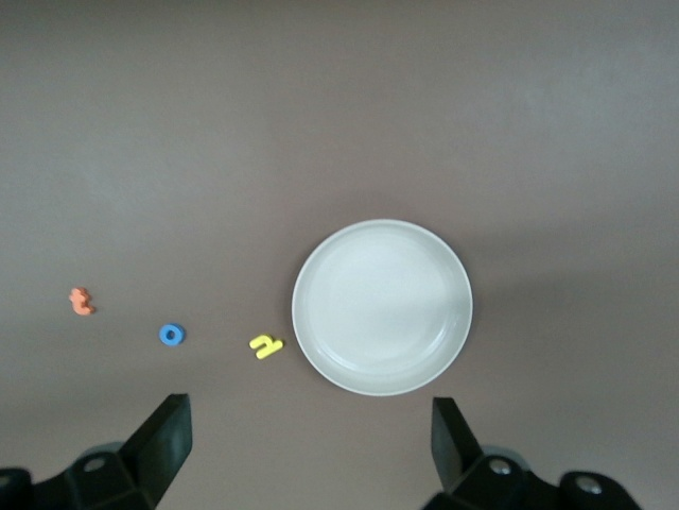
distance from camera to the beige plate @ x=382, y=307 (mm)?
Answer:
469
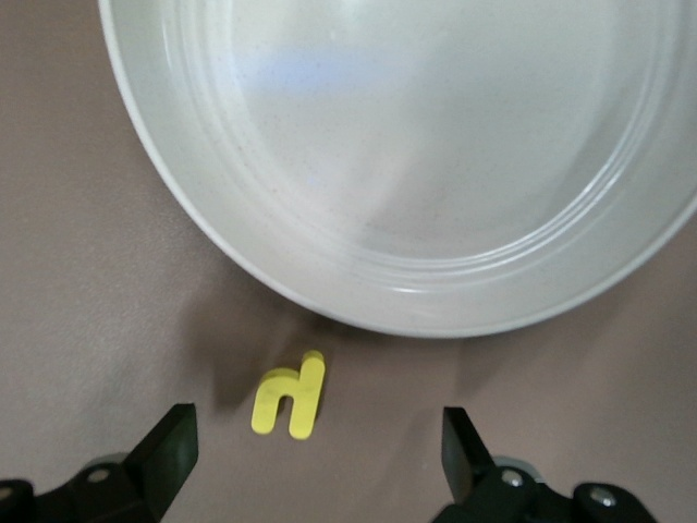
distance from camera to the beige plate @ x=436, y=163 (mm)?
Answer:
150
